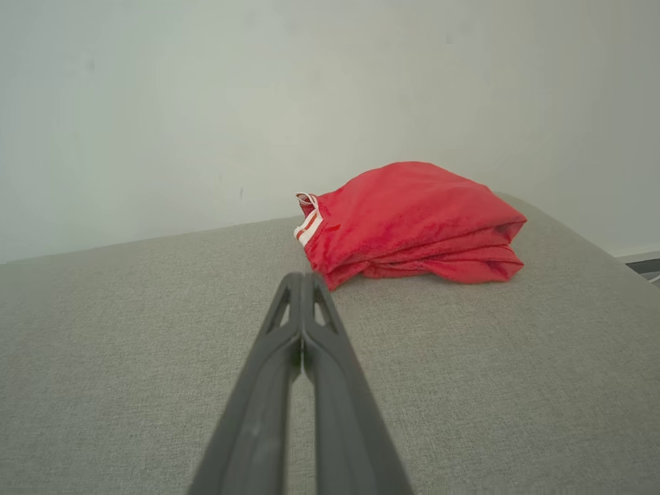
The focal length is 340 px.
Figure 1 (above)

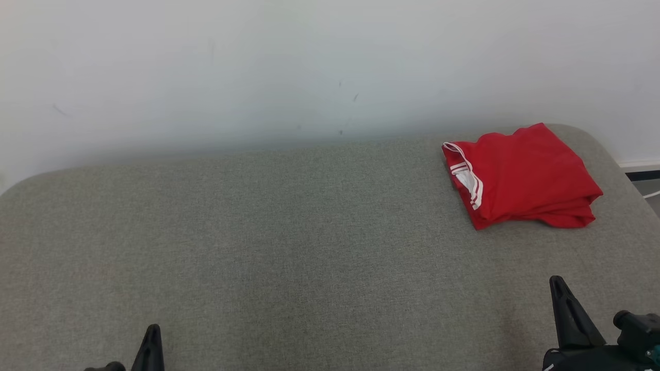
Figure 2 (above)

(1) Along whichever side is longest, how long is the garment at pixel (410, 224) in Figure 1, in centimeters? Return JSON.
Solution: {"estimate_cm": 21.0}
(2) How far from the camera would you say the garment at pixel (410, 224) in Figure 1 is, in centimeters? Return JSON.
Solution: {"estimate_cm": 30.6}
